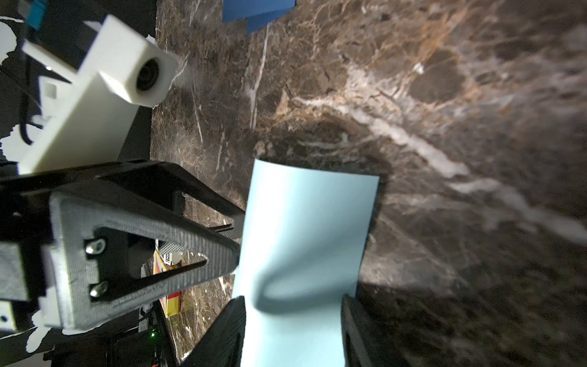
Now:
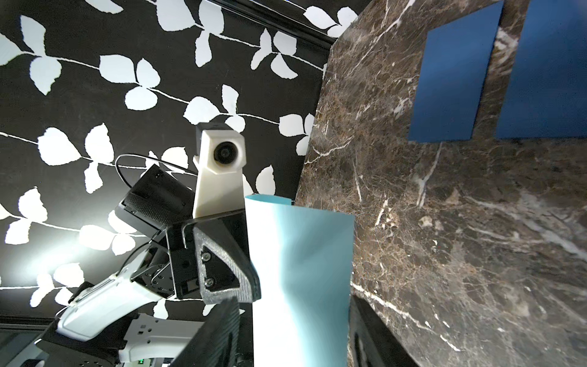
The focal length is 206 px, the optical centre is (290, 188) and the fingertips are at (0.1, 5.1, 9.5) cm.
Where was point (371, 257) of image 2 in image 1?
[215, 215]
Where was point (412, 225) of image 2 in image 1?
[247, 158]
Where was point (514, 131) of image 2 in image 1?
out of view
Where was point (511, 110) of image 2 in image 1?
out of view
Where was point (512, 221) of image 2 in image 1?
[340, 119]
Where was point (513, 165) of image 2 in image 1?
[339, 30]
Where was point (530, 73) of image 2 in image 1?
out of view
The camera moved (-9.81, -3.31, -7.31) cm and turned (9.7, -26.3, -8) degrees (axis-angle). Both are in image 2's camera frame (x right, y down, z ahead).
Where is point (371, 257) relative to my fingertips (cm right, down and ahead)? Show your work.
Match in image 1: (215, 215)
Lens distortion: small
With the camera's turn undone = (215, 215) rotated by (-9.7, 26.3, 8) degrees = (306, 245)
Disparity in x = 306 − 371 = -65 px
Pixels from centre = 306 − 290 = 16 px
Depth = (focal length × move right − pixels from centre × move ahead) / disparity = (206 × (-9.81) − 16 × (-7.31)) / (-65) = (-2020.86 − (-116.96)) / (-65) = -1903.9 / (-65) = 29.3 cm
Right of the camera ≈ 11.4 cm
Down from the camera ≈ 9.1 cm
Offset = (right, down, depth) − fingertips = (11.4, 9.1, 29.3) − (0.1, 5.1, 9.5) = (11.3, 4.0, 19.8) cm
Is that point where the fingertips would close? no
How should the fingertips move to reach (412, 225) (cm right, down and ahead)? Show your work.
Match in image 1: (247, 158)
Lens distortion: small
With the camera's turn undone = (247, 158) rotated by (-9.7, 26.3, 8) degrees = (345, 194)
Disparity in x = 345 − 412 = -67 px
Pixels from centre = 345 − 290 = 55 px
Depth = (focal length × move right − pixels from centre × move ahead) / disparity = (206 × (-9.81) − 55 × (-7.31)) / (-67) = (-2020.86 − (-402.05)) / (-67) = -1618.81 / (-67) = 24.2 cm
Right of the camera ≈ 14.4 cm
Down from the camera ≈ 4.0 cm
Offset = (right, down, depth) − fingertips = (14.4, 4.0, 24.2) − (0.1, 5.1, 9.5) = (14.3, -1.1, 14.7) cm
Is that point where the fingertips would close? no
